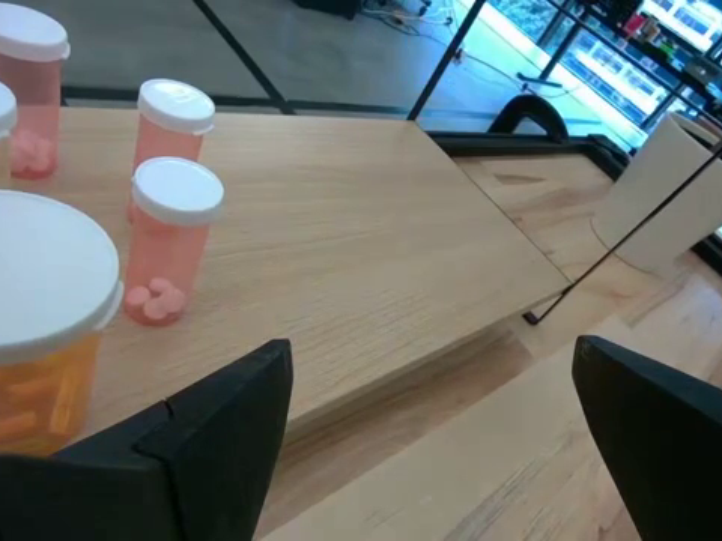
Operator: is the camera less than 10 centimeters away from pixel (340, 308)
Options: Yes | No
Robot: No
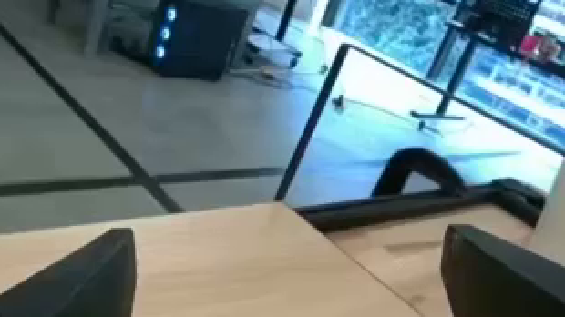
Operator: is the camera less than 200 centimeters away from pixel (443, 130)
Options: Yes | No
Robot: No
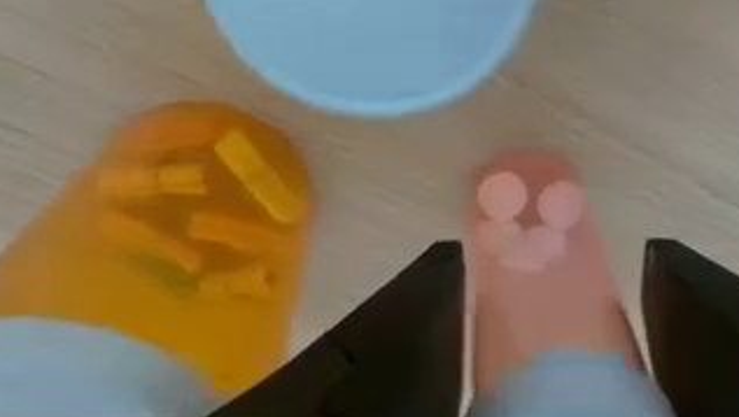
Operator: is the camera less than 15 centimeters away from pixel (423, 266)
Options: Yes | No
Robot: Yes
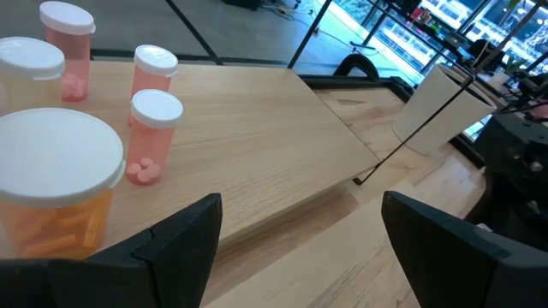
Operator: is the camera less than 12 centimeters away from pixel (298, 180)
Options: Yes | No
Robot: No
